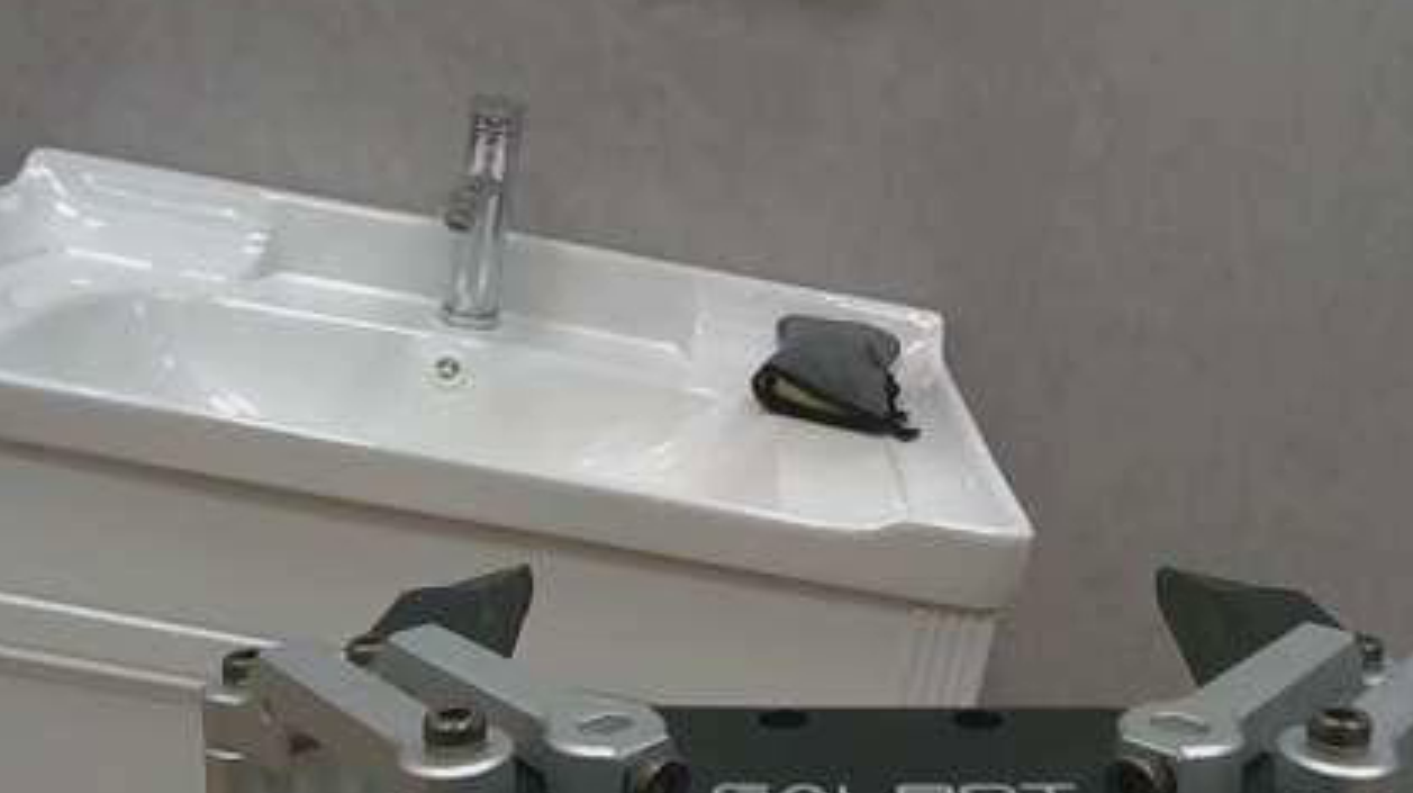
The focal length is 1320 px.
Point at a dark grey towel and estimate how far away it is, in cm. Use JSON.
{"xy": [824, 372], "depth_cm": 102.6}
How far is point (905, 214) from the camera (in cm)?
116.9
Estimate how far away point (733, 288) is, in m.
1.161
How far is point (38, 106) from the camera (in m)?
1.132
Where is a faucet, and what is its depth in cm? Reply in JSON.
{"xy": [473, 214], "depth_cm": 103.4}
